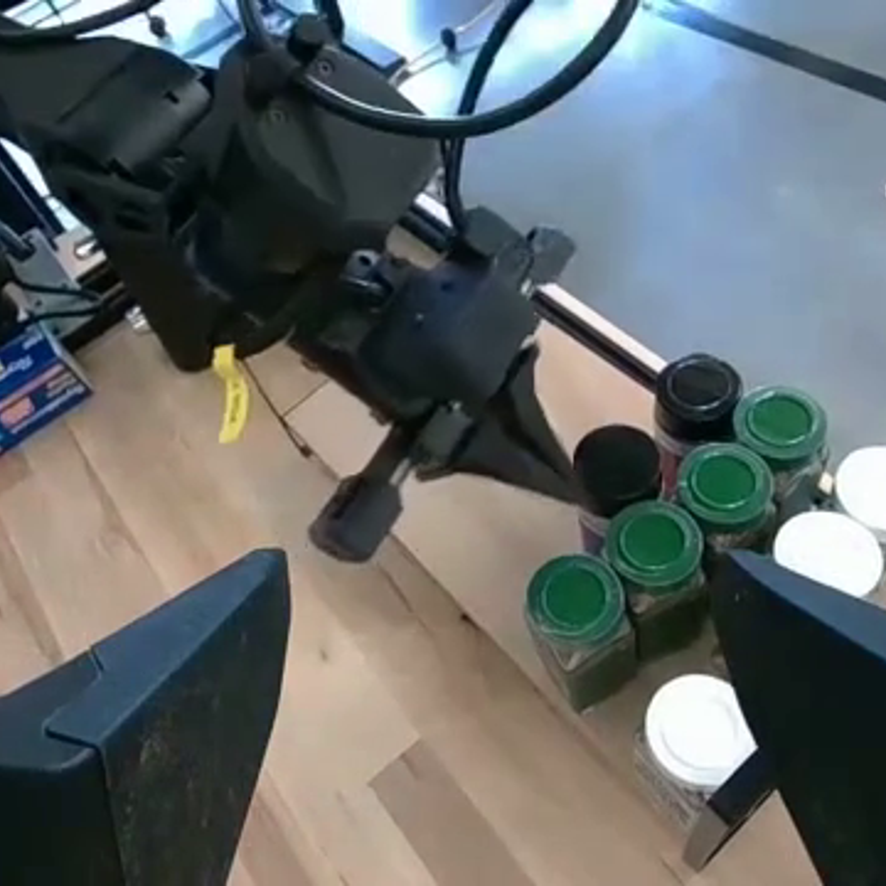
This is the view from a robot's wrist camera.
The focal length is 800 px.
To align with the gripper, the black lid near (x=616, y=454) must be shifted in the image frame to the left.
Best lateral move for the gripper to line up with the dark-lidded jar near (x=724, y=478): right.
